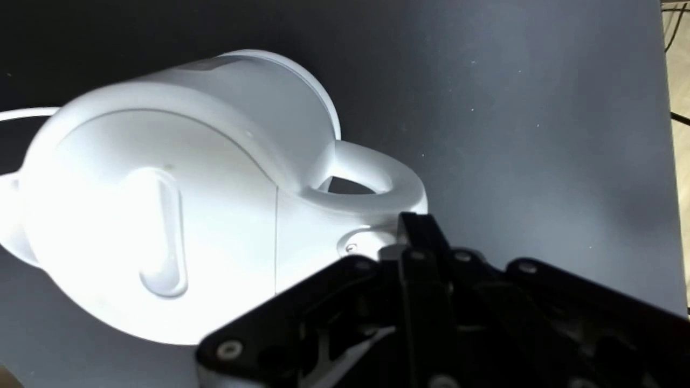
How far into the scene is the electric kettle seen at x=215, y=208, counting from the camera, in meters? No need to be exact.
About 0.17 m.
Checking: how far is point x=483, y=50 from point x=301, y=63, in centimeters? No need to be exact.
Somewhere around 14 cm.
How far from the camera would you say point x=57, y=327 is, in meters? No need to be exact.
Maybe 0.42 m.
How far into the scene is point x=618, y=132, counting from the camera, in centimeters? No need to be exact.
About 33 cm from the camera.
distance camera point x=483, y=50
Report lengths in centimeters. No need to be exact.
About 30 cm from the camera.
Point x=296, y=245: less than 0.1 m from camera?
No.
